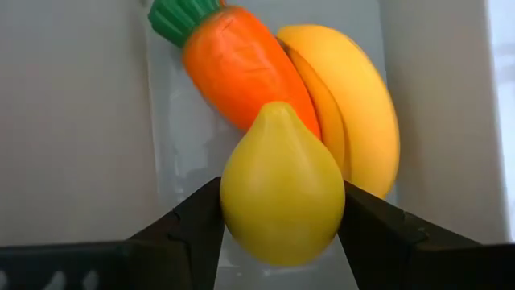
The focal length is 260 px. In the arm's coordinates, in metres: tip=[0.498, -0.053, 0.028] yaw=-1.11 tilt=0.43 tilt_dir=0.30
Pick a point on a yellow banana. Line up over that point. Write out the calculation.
Yellow banana: pixel (359, 113)
Spot straight below the gripper: (283, 192)
Error right in the picture ~ 0.027 m
Error up in the picture ~ 0.031 m
Picture right, in the arm's axes = (cos(yaw), sin(yaw)) = (cos(-1.11), sin(-1.11)) = (0.445, -0.896)
Picture up, in the arm's axes = (-sin(yaw), cos(yaw)) = (0.896, 0.445)
Move = error right * picture right + error up * picture up = 0.027 * (0.445, -0.896) + 0.031 * (0.896, 0.445) = (0.040, -0.010) m
Goal = tip + move = (0.498, -0.053) + (0.040, -0.010) = (0.538, -0.063) m
Length of the move = sqrt(0.040**2 + (-0.010)**2) = 0.041 m
Lined up before the move (within 0.02 m)? 0.041 >= 0.02, so no
